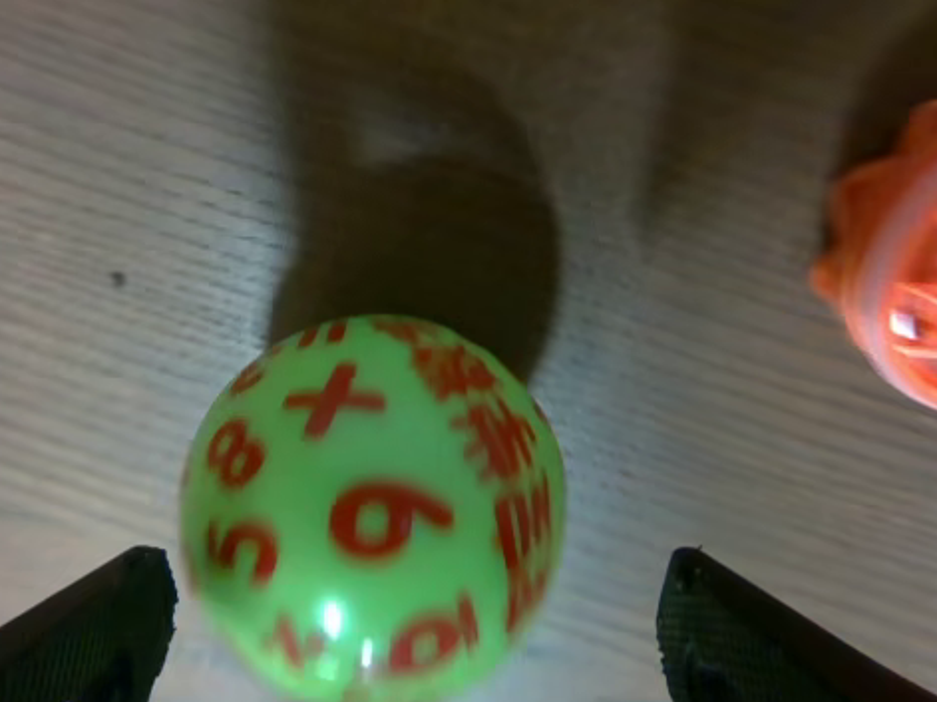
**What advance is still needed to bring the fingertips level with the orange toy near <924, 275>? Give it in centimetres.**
2 cm.

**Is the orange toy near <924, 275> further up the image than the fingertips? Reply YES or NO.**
YES.

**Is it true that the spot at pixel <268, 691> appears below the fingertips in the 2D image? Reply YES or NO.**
YES.

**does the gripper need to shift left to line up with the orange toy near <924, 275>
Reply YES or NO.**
NO

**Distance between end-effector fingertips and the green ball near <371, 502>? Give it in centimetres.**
roughly 2 cm

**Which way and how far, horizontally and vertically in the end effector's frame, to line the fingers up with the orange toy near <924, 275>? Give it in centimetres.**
8 cm right, 4 cm up.

